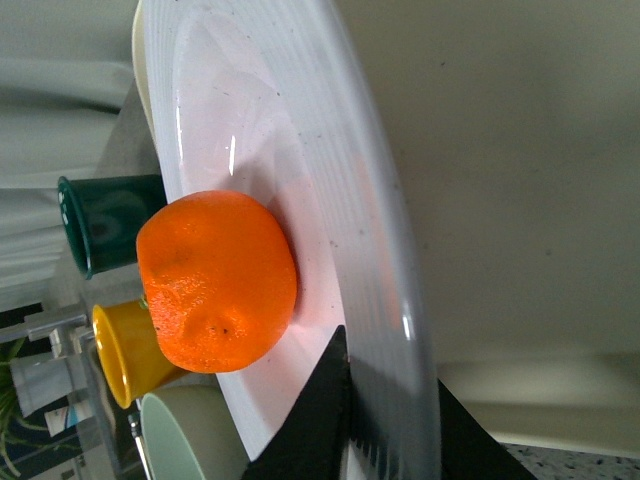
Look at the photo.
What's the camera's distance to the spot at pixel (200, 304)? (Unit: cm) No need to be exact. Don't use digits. fourteen centimetres
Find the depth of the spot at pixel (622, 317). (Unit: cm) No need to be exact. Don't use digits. nine centimetres
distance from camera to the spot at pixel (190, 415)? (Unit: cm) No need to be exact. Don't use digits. twenty-three centimetres
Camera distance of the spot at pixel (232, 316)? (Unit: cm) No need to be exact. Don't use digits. fourteen centimetres
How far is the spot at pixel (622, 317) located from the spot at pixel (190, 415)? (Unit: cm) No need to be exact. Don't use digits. twenty-two centimetres
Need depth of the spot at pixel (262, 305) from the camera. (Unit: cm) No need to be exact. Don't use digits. fifteen centimetres
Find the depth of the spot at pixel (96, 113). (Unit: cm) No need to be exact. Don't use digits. thirty-nine centimetres
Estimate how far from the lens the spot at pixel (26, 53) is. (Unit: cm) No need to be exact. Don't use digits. twenty-six centimetres
